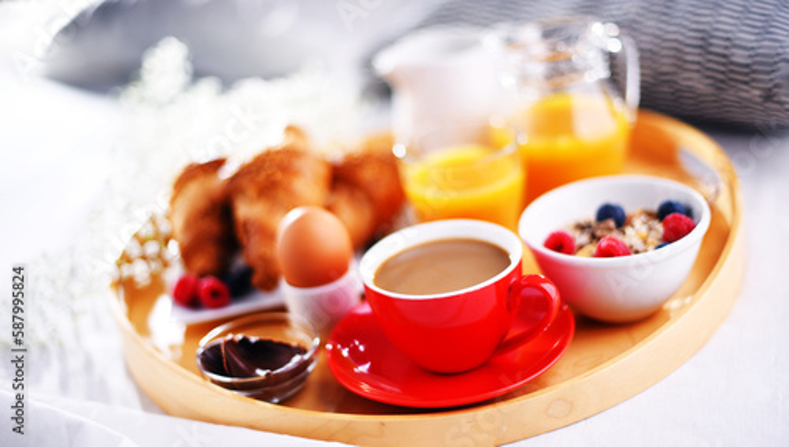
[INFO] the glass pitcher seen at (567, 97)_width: 12.8 centimetres
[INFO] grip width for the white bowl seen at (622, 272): 11.0 centimetres
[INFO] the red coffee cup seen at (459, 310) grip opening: 9.1 centimetres
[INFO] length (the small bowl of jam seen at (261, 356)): 7.8 centimetres
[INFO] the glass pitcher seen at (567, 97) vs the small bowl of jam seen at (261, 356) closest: the small bowl of jam
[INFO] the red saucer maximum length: 14.3 centimetres
